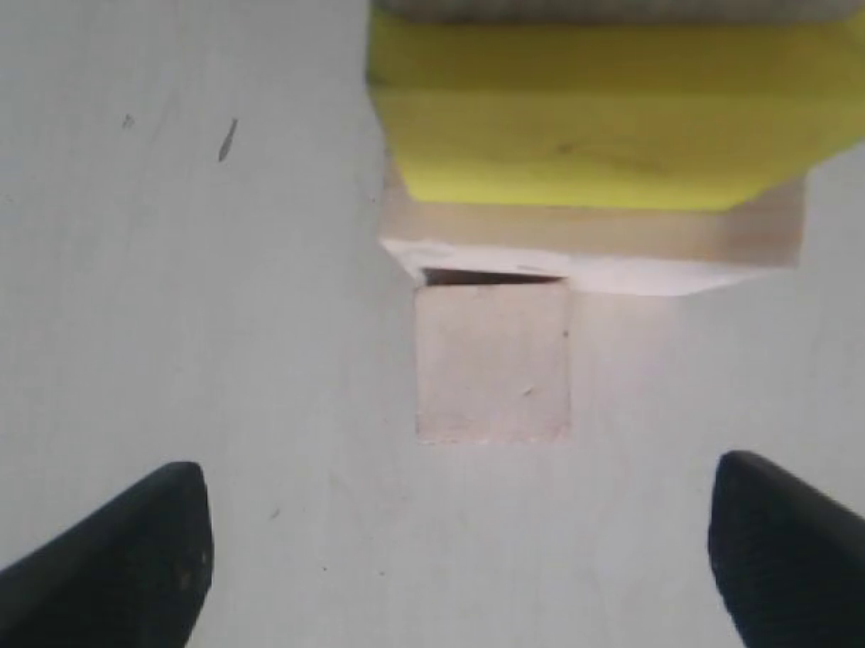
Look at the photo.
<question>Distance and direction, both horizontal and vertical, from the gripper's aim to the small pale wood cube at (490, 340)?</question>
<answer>right 0.4 inches / up 0.2 inches</answer>
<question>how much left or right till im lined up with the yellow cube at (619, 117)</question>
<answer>right 0.7 inches</answer>
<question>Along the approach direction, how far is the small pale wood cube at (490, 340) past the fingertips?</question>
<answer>2.5 inches</answer>
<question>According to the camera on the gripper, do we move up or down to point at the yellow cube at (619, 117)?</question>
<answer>up</answer>
